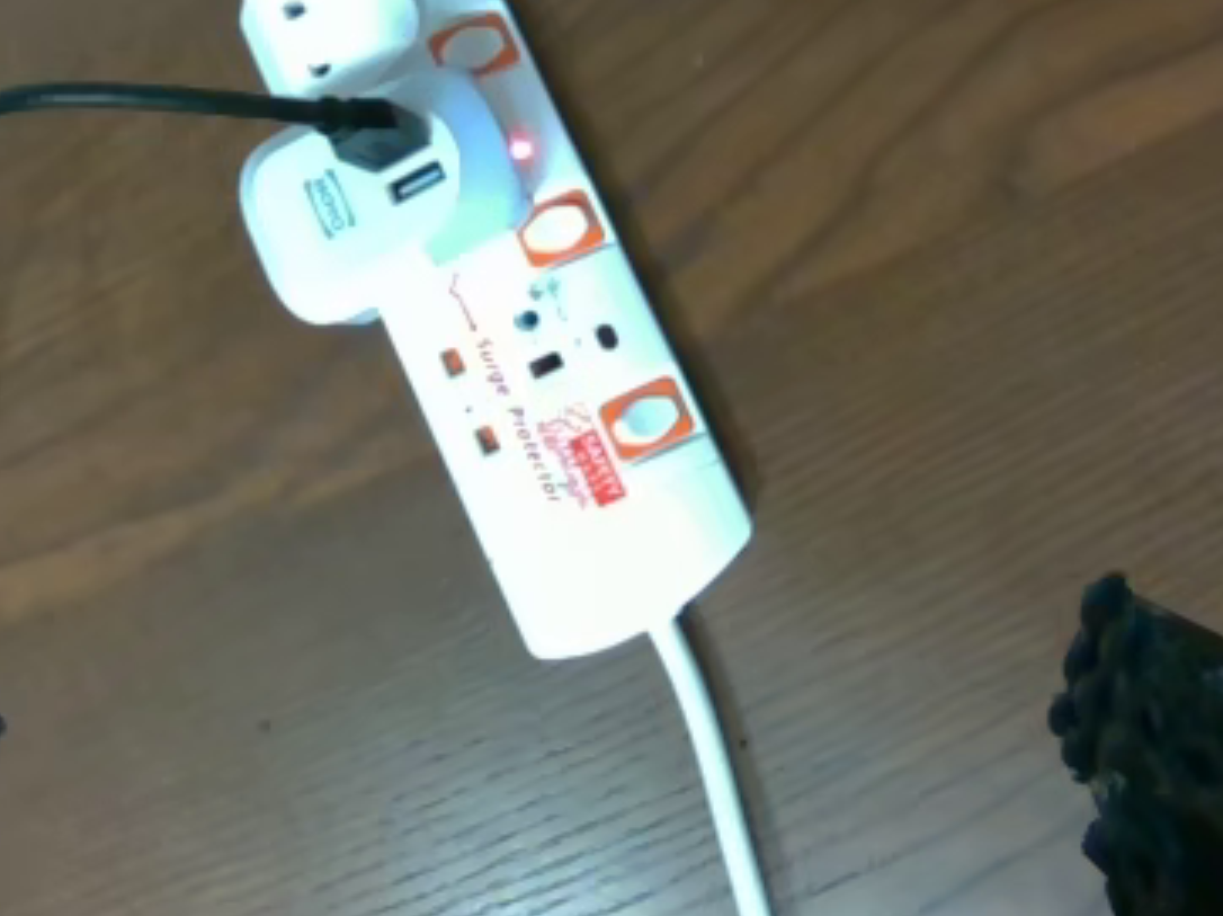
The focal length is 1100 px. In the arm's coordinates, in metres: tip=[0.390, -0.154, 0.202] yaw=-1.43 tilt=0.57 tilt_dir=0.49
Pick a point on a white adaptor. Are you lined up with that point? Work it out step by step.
White adaptor: pixel (461, 248)
Spot straight below the gripper: (634, 529)
Gap right in the image ≈ -0.038 m
Gap up in the image ≈ 0.067 m
Image right, in the arm's axes = (cos(yaw), sin(yaw)) = (cos(-1.43), sin(-1.43)) = (0.140, -0.990)
Image up, in the arm's axes = (-sin(yaw), cos(yaw)) = (0.990, 0.140)
Move = gap right × image right + gap up × image up = -0.038 × (0.140, -0.990) + 0.067 × (0.990, 0.140) = (0.061, 0.047) m
New position = tip + move = (0.390, -0.154) + (0.061, 0.047) = (0.451, -0.107) m
Distance to move = √(0.061² + 0.047²) = 0.077 m
Lined up (within 0.02 m)? 0.077 ≥ 0.02, so no
